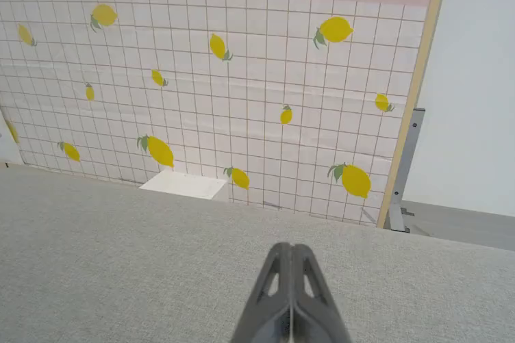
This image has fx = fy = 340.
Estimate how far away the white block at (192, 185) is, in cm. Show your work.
True span ≈ 23.7 cm
Endpoints: (151, 179), (228, 191)
Apparent span = √((228 − 151)² + (191 − 179)²) = 78 px
Distance = focal length × true span ÷ apparent span = 340 × 23.7 ÷ 78 = 103.3 cm
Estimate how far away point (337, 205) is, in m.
0.979
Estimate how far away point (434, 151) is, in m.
1.017
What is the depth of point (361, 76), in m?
0.792
